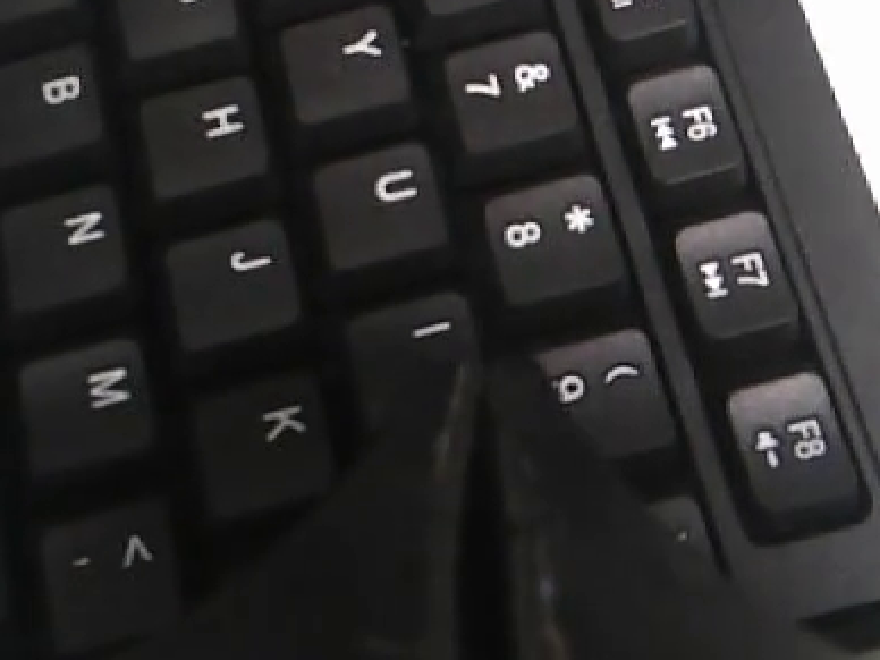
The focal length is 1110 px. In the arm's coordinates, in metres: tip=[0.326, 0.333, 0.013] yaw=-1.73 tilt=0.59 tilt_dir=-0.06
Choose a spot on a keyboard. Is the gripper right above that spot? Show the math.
Keyboard: pixel (198, 144)
Spot straight below the gripper: (481, 500)
Error right in the picture ~ -0.036 m
Error up in the picture ~ 0.042 m
Picture right, in the arm's axes = (cos(yaw), sin(yaw)) = (cos(-1.73), sin(-1.73)) = (-0.159, -0.987)
Picture up, in the arm's axes = (-sin(yaw), cos(yaw)) = (0.987, -0.159)
Move = error right * picture right + error up * picture up = -0.036 * (-0.159, -0.987) + 0.042 * (0.987, -0.159) = (0.047, 0.029) m
Goal = tip + move = (0.326, 0.333) + (0.047, 0.029) = (0.373, 0.362) m
Length of the move = sqrt(0.047**2 + 0.029**2) = 0.055 m
Lined up (within 0.02 m)? 0.055 >= 0.02, so no
